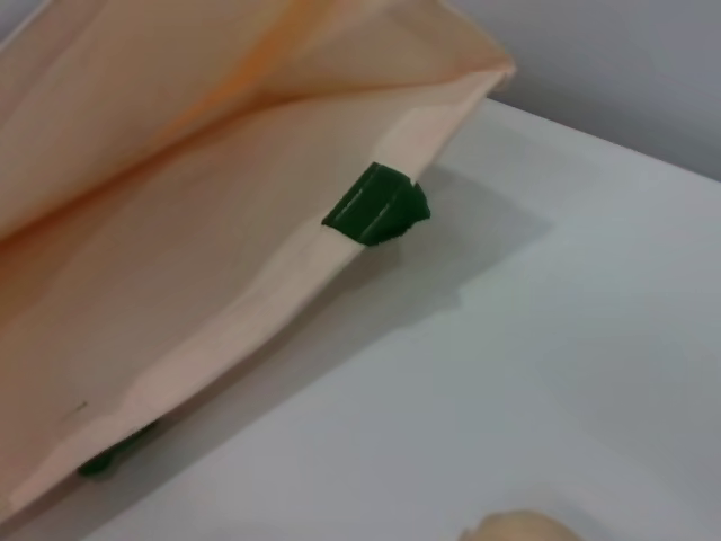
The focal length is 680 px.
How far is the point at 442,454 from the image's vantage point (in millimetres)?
268

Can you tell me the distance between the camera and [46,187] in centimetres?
36.4

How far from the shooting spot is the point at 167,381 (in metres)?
0.291

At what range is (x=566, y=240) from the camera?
1.152 feet

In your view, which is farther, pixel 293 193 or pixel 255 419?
pixel 293 193

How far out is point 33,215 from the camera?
38.8 centimetres

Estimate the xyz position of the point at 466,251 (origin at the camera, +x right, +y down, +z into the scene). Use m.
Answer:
(0.052, -0.011, 0.355)

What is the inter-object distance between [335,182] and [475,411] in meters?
0.136

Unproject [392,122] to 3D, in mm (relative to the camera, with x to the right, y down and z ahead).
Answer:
(12, -75, 344)

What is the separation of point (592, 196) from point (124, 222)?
26.8 centimetres

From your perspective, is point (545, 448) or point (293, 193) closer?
point (545, 448)

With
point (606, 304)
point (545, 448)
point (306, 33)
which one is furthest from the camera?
point (306, 33)

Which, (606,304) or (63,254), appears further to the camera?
(63,254)

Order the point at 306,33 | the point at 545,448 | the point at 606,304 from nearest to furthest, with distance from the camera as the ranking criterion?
the point at 545,448
the point at 606,304
the point at 306,33

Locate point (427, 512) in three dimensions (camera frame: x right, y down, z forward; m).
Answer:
(0.022, 0.088, 0.251)

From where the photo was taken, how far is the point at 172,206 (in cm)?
40.5

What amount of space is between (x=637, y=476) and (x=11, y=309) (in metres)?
0.313

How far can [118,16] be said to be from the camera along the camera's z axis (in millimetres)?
287

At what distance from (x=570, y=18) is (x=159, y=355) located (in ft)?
1.038

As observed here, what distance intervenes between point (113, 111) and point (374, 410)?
0.661 feet

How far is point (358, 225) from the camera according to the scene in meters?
0.310

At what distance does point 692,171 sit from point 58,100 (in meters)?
0.324

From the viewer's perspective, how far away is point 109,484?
28.1 cm
